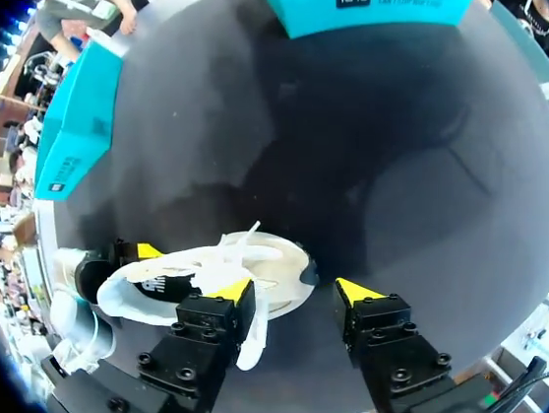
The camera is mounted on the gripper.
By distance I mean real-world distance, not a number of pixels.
Can you measure the point at 210,230 to the point at 391,275? No need to be exact. Say it as you would aloud. Twenty-four centimetres
Which has the larger distance to the camera, the point at 210,230 or the point at 391,275? The point at 210,230
Depth reading at the point at 320,232? No need to be exact. Say it as you would aloud. Twenty-three centimetres
